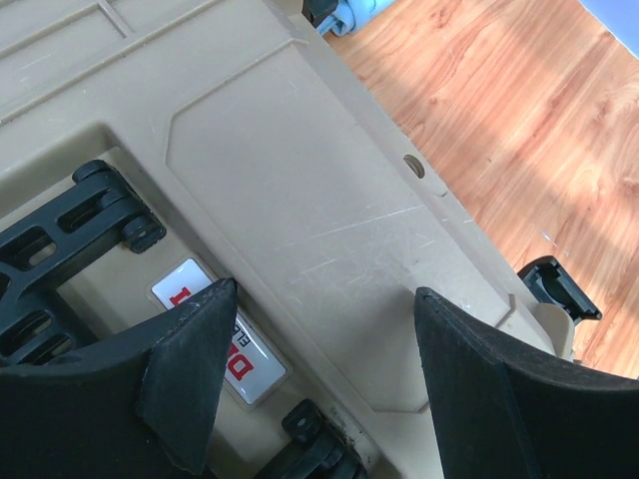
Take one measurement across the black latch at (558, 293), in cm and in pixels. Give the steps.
Real size: about 4.8 cm
Edge pixels: (532, 262), (581, 319)
Apparent size = sqrt((581 - 532)^2 + (319 - 262)^2) = 75 px
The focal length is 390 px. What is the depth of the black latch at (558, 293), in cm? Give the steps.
Depth = focal length * real size / apparent size = 390 * 4.8 / 75 = 25.0 cm
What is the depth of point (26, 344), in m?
0.12
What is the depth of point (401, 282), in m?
0.15
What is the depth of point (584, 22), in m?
0.49
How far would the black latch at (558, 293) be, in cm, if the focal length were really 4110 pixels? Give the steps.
Depth = focal length * real size / apparent size = 4110 * 4.8 / 75 = 263.0 cm
